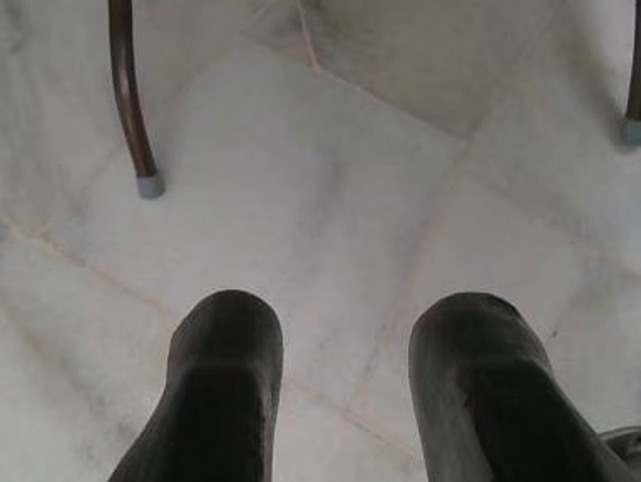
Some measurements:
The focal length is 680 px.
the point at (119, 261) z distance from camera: 70 centimetres.
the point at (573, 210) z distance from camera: 64 centimetres.
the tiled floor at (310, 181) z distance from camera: 68 centimetres.
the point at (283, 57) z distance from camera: 70 centimetres.
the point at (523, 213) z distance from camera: 65 centimetres.
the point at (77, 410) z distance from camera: 69 centimetres.
